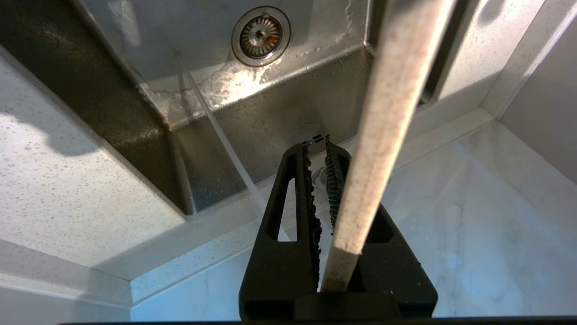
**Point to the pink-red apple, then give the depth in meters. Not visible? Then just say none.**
none

**Can you see a drain? Reply YES or NO.**
YES

**How far apart, point to point, are the point at [51, 195] and the point at [254, 73]? (Unit: meters) Reply in plain English.**
Around 0.395 meters.

